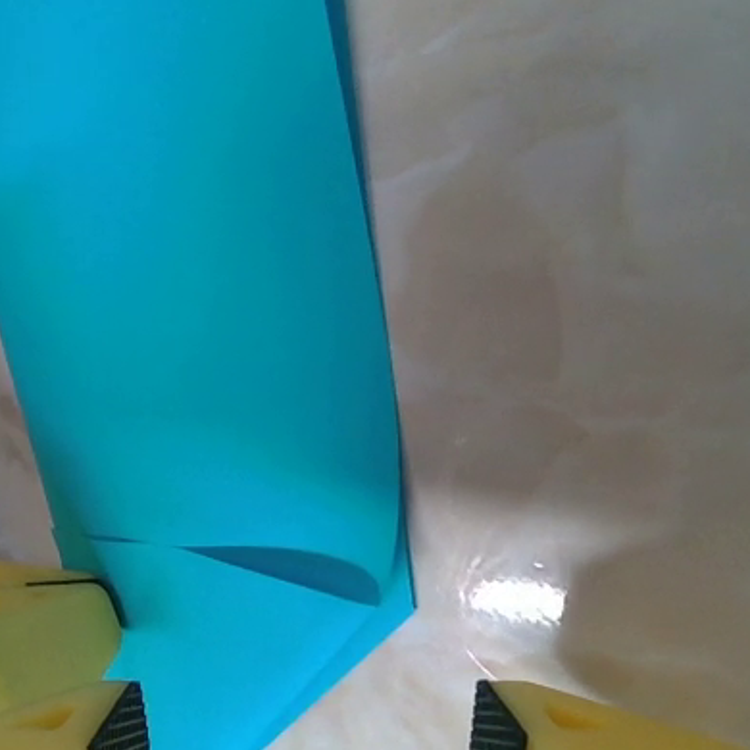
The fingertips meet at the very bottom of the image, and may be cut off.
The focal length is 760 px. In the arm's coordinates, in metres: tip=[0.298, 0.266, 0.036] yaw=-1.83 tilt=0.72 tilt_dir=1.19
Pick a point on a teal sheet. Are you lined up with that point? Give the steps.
Teal sheet: pixel (149, 116)
Where the gripper would land, going straight down: (426, 620)
Offset right in the image ~ -0.054 m
Offset up in the image ~ 0.070 m
Image right, in the arm's axes = (cos(yaw), sin(yaw)) = (cos(-1.83), sin(-1.83)) = (-0.256, -0.967)
Image up, in the arm's axes = (-sin(yaw), cos(yaw)) = (0.967, -0.256)
Move = offset right * image right + offset up * image up = -0.054 * (-0.256, -0.967) + 0.070 * (0.967, -0.256) = (0.082, 0.034) m
New position = tip + move = (0.298, 0.266) + (0.082, 0.034) = (0.380, 0.300) m
Distance to move = sqrt(0.082**2 + 0.034**2) = 0.089 m
Lined up (within 0.02 m)? 0.089 >= 0.02, so no
